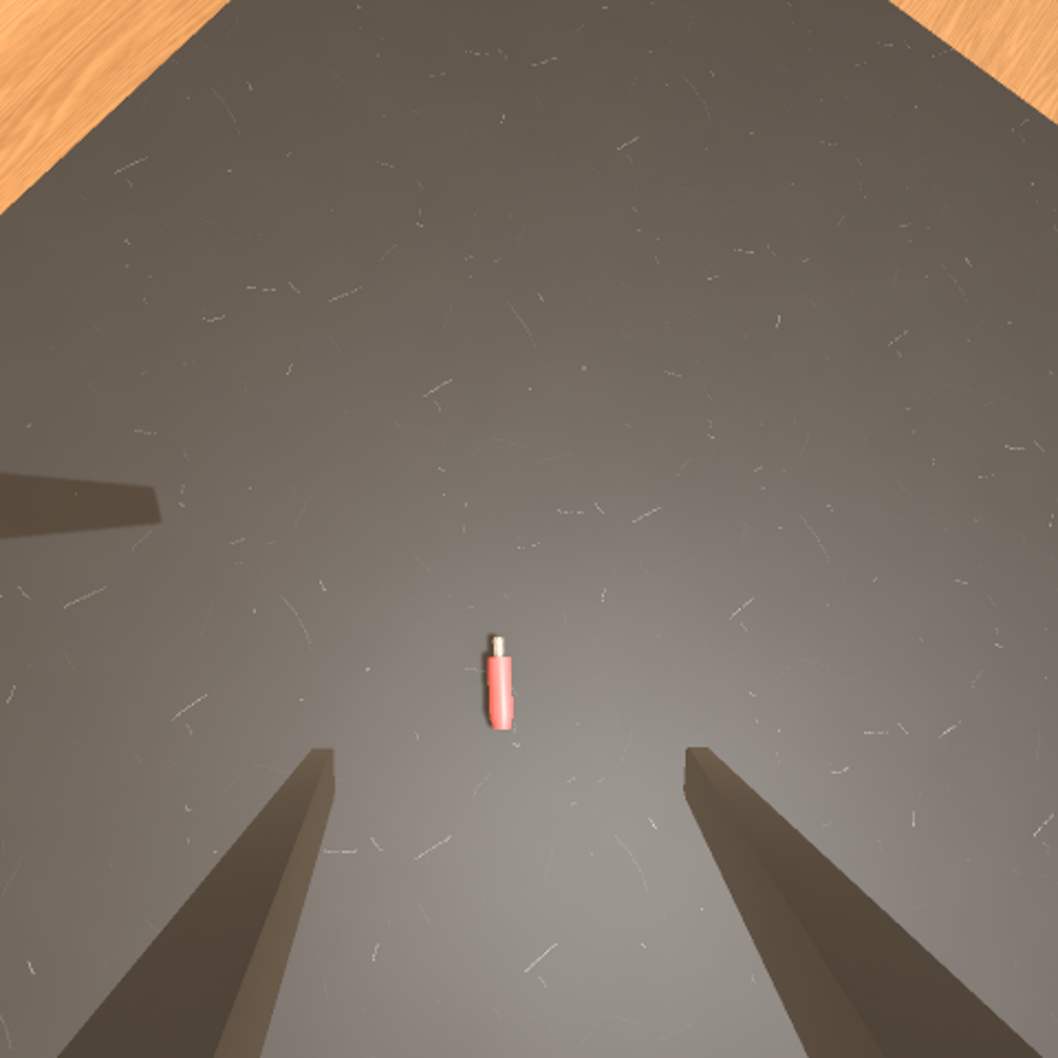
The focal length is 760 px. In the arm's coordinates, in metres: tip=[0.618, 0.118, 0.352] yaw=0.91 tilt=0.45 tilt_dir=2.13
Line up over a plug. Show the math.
Plug: pixel (499, 686)
Going straight down, the gripper lands at: (400, 721)
Gap right in the image ≈ 0.051 m
Gap up in the image ≈ 0.018 m
Image right, in the arm's axes = (cos(yaw), sin(yaw)) = (cos(0.91), sin(0.91)) = (0.614, 0.790)
Image up, in the arm's axes = (-sin(yaw), cos(yaw)) = (-0.790, 0.614)
Move = gap right * image right + gap up * image up = 0.051 * (0.614, 0.790) + 0.018 * (-0.790, 0.614) = (0.017, 0.051) m
Goal = tip + move = (0.618, 0.118) + (0.017, 0.051) = (0.635, 0.169) m
Distance to move = sqrt(0.017^2 + 0.051^2) = 0.054 m
Lined up before moving (within 0.02 m)? 0.054 >= 0.02, so no
